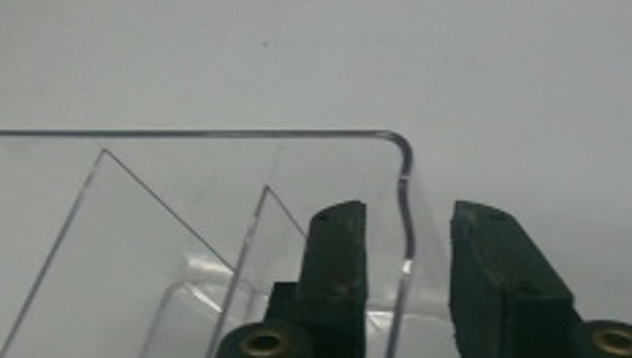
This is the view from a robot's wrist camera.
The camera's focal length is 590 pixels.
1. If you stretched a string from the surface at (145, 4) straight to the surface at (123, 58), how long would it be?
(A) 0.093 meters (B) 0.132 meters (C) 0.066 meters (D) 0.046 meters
D
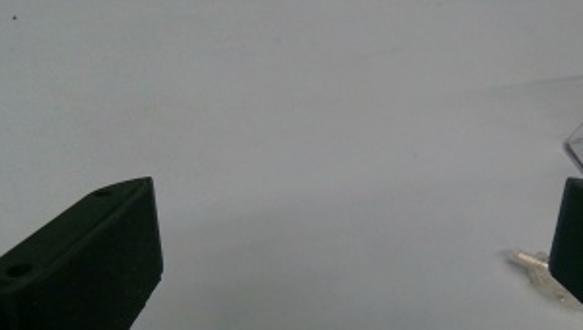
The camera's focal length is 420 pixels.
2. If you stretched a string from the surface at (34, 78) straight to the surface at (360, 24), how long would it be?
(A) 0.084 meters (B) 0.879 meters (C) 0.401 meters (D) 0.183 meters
D
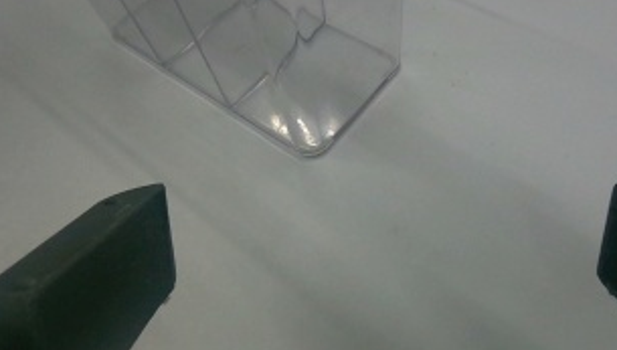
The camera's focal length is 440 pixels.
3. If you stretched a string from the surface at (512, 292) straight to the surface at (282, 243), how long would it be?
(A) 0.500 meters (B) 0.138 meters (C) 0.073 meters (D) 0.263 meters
C
